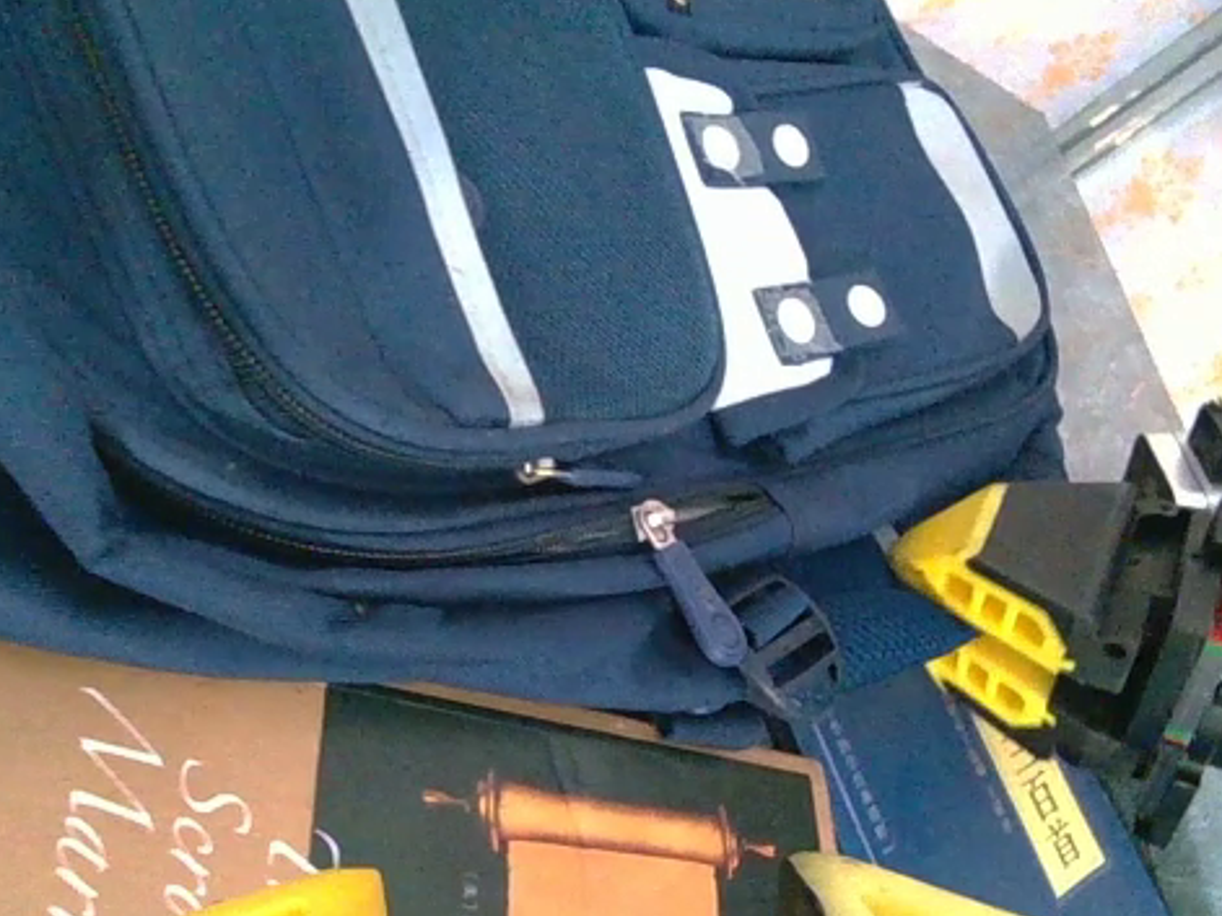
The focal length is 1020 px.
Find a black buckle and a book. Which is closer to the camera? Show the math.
Black buckle: at (792, 668), depth ≈ 24.3 cm
Book: at (577, 867), depth ≈ 22.0 cm
Compare the depths: 22.0 < 24.3
Closer to the camera: book
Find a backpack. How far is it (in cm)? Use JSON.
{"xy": [406, 390], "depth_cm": 17.5}
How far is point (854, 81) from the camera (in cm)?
36.3
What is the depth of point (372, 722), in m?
0.207
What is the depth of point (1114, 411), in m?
0.564
